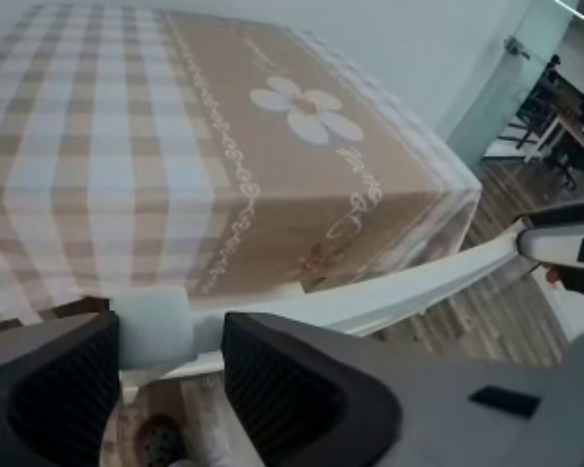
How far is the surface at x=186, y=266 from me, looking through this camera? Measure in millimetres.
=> Looks like 338 mm.
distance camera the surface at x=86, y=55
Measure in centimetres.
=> Estimated at 30.3 cm.
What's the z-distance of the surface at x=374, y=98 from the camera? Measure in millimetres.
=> Close to 578 mm.
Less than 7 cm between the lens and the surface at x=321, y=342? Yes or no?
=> no
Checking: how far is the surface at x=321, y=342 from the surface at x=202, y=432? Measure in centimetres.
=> Estimated: 88.6 cm.
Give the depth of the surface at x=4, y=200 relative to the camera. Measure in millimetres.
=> I'd say 157 mm.
